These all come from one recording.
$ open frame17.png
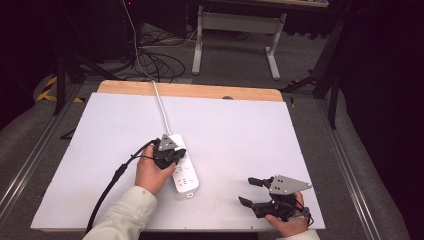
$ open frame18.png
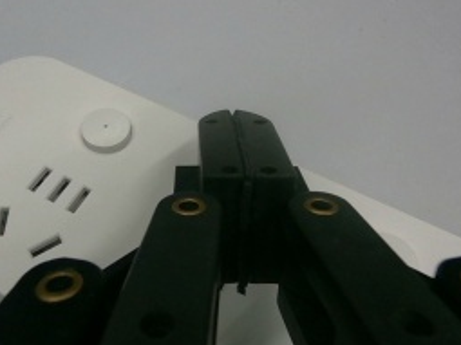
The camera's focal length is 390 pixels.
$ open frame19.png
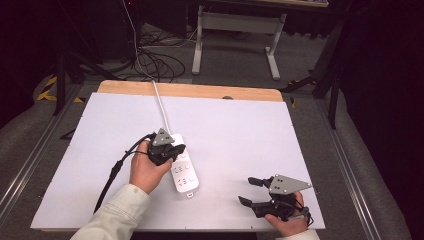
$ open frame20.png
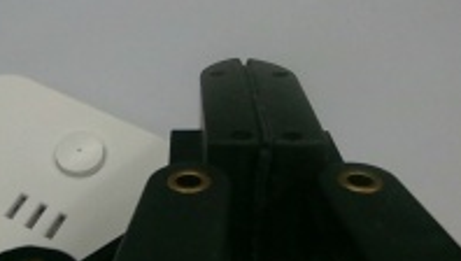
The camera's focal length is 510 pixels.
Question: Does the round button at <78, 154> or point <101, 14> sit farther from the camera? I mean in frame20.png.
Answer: point <101, 14>

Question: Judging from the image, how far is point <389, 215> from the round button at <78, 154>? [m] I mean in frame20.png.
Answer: 0.101 m

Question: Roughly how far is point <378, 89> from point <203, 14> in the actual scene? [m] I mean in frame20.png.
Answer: 0.084 m

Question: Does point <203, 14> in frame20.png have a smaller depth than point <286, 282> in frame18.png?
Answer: no

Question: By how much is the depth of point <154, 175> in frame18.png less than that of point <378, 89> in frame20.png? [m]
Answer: 0.110 m

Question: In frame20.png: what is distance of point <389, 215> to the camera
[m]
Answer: 0.071 m

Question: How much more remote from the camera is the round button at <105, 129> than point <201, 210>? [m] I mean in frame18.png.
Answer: 0.037 m

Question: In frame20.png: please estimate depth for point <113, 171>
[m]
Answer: 0.147 m

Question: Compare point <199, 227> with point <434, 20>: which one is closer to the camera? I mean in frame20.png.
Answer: point <199, 227>

